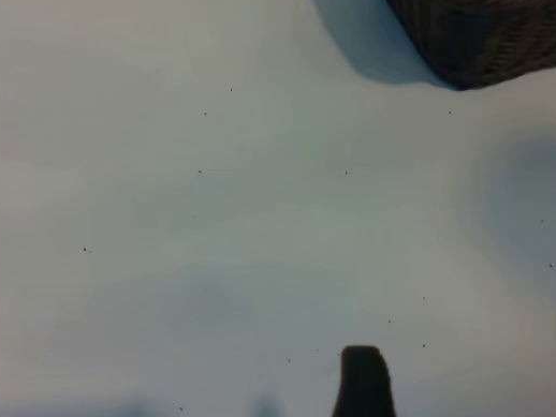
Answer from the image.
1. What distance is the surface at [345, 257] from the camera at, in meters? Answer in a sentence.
The surface at [345, 257] lies at roughly 0.346 m from the camera.
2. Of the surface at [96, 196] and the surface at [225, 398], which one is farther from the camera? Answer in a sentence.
Out of the surface at [225, 398] and the surface at [96, 196], the one further from the camera is the surface at [96, 196].
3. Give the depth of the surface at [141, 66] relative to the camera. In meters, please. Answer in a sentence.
The distance from the camera to the surface at [141, 66] is 0.423 m.
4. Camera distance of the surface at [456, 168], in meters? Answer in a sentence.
Looking through the camera, the surface at [456, 168] is about 0.376 m away.
